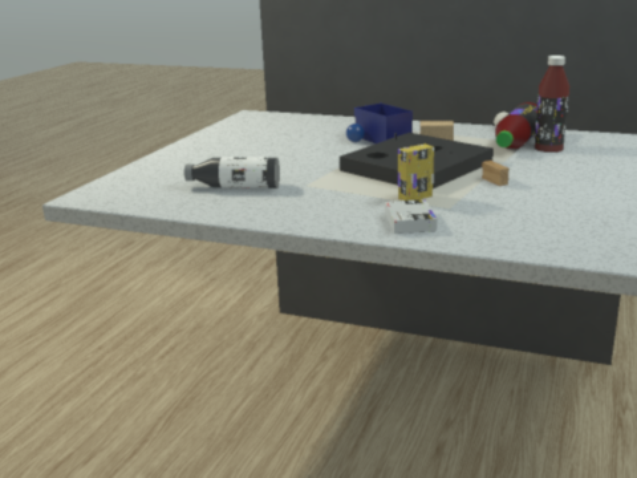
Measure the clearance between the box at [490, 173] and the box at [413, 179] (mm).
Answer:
128 mm
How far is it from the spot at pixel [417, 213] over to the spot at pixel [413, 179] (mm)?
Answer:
110 mm
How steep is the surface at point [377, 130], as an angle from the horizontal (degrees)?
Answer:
90 deg
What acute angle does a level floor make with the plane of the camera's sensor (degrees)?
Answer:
67 deg
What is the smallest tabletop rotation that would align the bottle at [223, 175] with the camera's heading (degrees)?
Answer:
83 deg
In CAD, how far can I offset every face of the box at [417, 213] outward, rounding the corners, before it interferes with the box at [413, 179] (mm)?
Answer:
44 mm
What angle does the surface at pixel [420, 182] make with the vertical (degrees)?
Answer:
0 deg
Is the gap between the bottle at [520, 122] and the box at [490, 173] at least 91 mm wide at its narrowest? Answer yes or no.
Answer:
yes
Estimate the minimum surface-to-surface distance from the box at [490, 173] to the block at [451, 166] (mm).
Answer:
35 mm
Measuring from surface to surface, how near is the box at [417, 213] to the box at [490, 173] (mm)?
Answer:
180 mm
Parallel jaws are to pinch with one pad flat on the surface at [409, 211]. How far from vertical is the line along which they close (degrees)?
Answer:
0 deg
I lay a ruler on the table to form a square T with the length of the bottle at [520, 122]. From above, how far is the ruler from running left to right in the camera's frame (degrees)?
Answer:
30 deg
